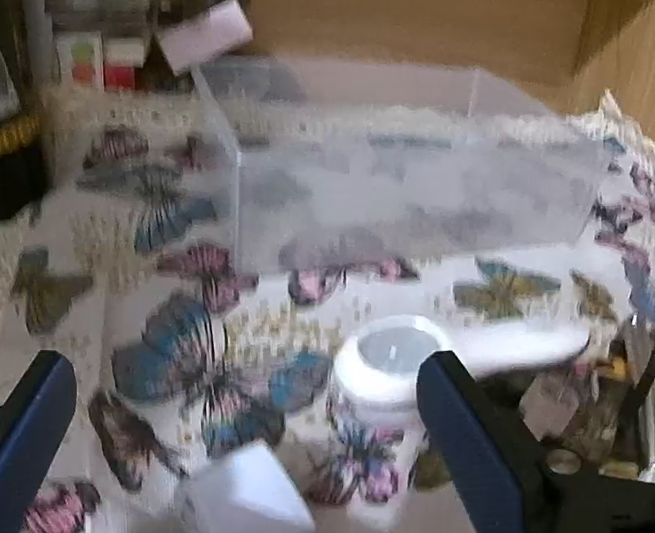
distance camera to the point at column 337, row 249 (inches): 10.5
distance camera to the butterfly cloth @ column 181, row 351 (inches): 8.3
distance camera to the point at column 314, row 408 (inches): 7.9
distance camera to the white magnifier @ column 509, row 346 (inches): 8.3
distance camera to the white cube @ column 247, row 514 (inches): 5.0
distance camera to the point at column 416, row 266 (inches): 11.4
